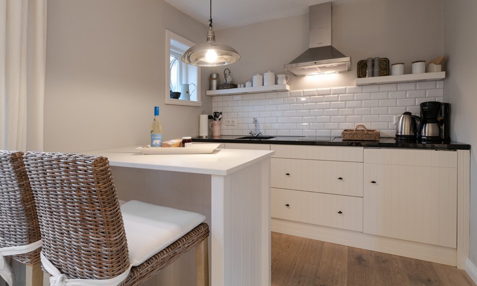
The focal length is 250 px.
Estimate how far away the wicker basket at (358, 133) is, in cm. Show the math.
Edges: (341, 132), (380, 133)
Real span ~ 36.8 cm
Apparent span = sqrt((380 - 341)**2 + (133 - 132)**2) = 39 px
Distance from the camera = focal length * real span / apparent span = 250 * 36.8 / 39 = 235.9 cm
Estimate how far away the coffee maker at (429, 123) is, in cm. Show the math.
Edges: (429, 101), (429, 140)
Real span ~ 34.4 cm
Apparent span = 140 - 101 = 39 px
Distance from the camera = focal length * real span / apparent span = 250 * 34.4 / 39 = 220.5 cm
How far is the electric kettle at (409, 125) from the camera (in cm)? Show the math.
Edges: (407, 111), (407, 139)
Real span ~ 25.9 cm
Apparent span = 139 - 111 = 28 px
Distance from the camera = focal length * real span / apparent span = 250 * 25.9 / 28 = 231.2 cm
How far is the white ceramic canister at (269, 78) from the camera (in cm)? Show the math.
Edges: (269, 70), (269, 85)
Real span ~ 18.2 cm
Apparent span = 85 - 70 = 15 px
Distance from the camera = focal length * real span / apparent span = 250 * 18.2 / 15 = 303.3 cm
